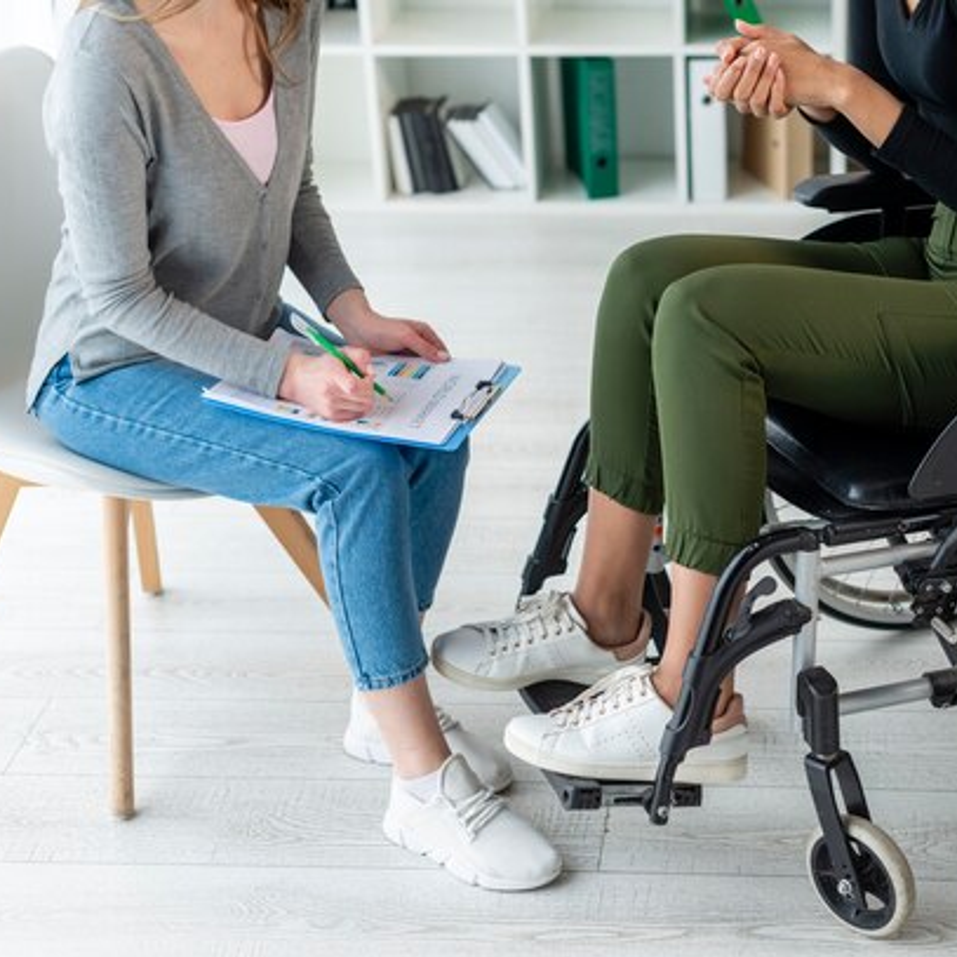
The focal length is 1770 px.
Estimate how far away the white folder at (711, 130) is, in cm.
378.7
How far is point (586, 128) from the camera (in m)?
3.81
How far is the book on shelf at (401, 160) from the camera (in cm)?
386.1
